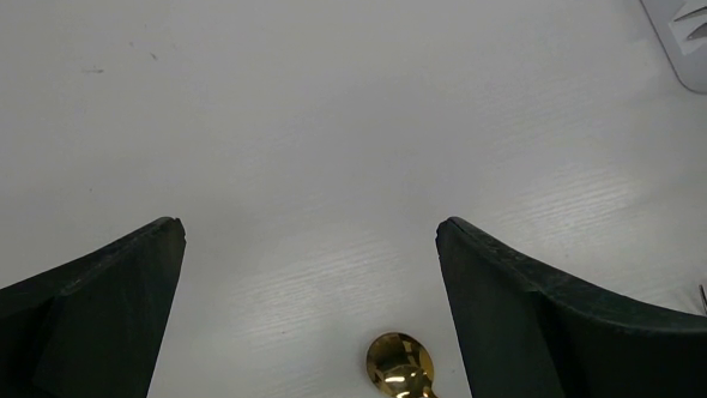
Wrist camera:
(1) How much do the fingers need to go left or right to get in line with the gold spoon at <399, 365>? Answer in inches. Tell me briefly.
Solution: Estimate: 2.0 inches right.
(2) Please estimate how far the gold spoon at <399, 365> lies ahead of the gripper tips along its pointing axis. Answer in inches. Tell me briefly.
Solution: Looks like 0.3 inches.
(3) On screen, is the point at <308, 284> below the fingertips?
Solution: Yes.
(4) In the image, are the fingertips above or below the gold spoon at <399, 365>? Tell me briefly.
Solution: In the image, the fingertips are above the gold spoon at <399, 365>.
